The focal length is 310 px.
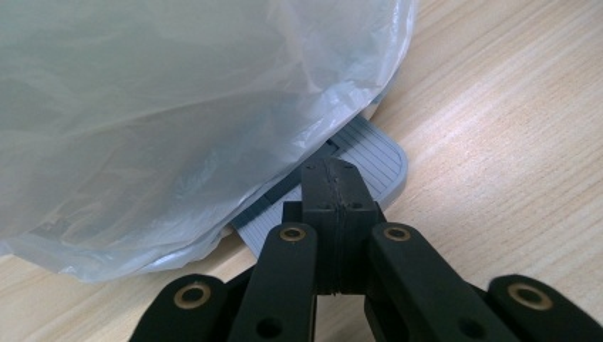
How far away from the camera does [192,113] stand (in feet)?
0.244

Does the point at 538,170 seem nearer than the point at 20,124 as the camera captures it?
No

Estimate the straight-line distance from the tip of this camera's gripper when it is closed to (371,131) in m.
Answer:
0.032

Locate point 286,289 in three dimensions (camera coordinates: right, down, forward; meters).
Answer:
(-0.003, 0.020, 0.053)

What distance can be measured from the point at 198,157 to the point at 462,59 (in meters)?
0.135

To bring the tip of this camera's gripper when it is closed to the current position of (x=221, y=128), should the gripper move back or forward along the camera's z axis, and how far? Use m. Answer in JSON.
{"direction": "back", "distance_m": 0.027}

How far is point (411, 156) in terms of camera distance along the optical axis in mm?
130

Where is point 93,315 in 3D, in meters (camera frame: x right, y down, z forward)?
(-0.093, 0.064, 0.137)

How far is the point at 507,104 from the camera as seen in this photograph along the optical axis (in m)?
0.128

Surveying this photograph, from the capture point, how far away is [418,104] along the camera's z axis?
0.471 feet

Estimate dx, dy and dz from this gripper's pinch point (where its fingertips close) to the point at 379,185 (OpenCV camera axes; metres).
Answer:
(0.019, -0.002, 0.002)

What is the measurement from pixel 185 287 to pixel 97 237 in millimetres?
49

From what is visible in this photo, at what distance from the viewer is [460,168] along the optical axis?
0.119 metres

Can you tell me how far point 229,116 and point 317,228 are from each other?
0.038 m

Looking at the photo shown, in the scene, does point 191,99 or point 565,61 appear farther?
point 565,61

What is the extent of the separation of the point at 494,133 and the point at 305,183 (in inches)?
3.39

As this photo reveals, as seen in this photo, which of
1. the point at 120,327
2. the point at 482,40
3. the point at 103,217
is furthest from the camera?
the point at 482,40

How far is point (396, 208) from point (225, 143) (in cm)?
6.9

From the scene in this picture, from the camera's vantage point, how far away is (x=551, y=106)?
121 millimetres

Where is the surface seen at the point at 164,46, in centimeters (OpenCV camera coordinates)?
(-2.4, -2.2, 5.5)

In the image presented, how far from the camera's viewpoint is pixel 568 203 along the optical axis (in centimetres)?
10.0

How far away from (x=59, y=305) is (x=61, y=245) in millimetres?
85

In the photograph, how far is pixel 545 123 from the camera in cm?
11.8

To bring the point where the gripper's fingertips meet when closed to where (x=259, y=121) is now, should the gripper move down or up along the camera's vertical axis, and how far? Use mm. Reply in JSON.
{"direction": "up", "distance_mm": 22}

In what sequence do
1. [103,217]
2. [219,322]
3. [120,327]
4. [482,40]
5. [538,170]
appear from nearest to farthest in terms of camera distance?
[219,322] < [103,217] < [538,170] < [120,327] < [482,40]

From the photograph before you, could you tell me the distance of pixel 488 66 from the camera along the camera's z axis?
0.143 m

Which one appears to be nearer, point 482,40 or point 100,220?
point 100,220
